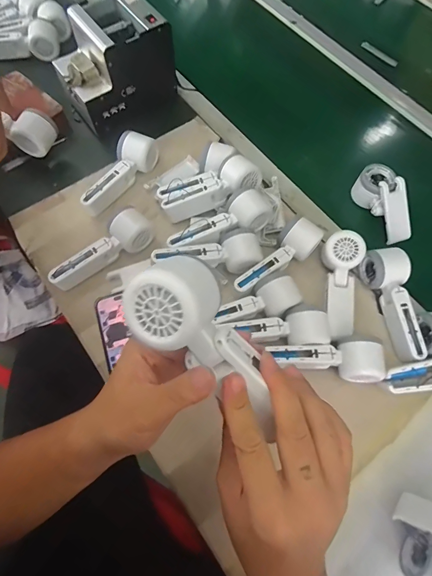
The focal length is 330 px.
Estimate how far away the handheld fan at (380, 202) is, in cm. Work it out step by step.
Endpoints: (360, 172), (410, 237)
Real size ≈ 13.6 cm
Size in the image = √((410 - 360)² + (237 - 172)²) = 82 px
Depth = focal length × real size / size in the image = 330 × 13.6 / 82 = 54.7 cm
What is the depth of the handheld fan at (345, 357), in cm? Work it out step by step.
Endpoints: (265, 349), (383, 350)
Real size ≈ 16.2 cm
Size in the image = √((383 - 265)² + (350 - 349)²) = 118 px
Depth = focal length × real size / size in the image = 330 × 16.2 / 118 = 45.3 cm
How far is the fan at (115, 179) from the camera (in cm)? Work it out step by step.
Endpoints: (147, 136), (95, 216)
Real size ≈ 16.4 cm
Size in the image = √((147 - 95)² + (216 - 136)²) = 95 px
Depth = focal length × real size / size in the image = 330 × 16.4 / 95 = 57.0 cm
